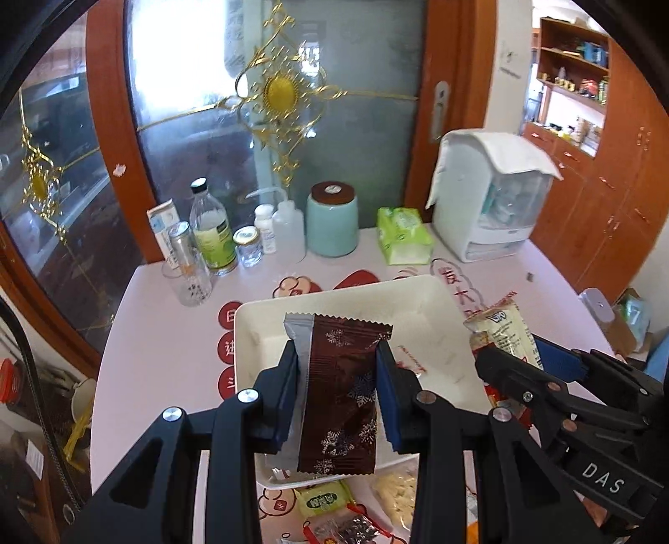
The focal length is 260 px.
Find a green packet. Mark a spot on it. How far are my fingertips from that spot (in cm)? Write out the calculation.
Where the fingertips would meet: pixel (332, 351), depth ≈ 13.1 cm
Green packet: pixel (405, 240), depth ≈ 49.8 cm
Ahead = object depth − fingertip depth = 49.8 − 13.1 = 36.7 cm
Right of the fingertips ≈ 14.6 cm
Down from the fingertips ≈ -12.1 cm
Total distance = √(ahead² + right² + down²) = √(36.7² + 14.6² + (-12.1)²) = 41.3 cm
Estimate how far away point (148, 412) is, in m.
0.30
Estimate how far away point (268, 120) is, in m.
0.42
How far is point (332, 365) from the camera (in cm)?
10.9
